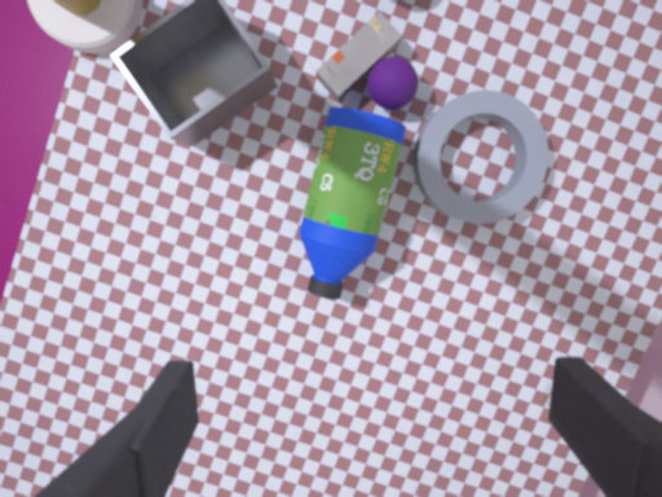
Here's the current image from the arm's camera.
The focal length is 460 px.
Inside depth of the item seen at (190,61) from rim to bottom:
6.2 cm
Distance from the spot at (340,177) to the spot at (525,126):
17.2 cm
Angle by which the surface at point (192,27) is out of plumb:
0 deg
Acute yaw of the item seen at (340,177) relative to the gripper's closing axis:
75 deg
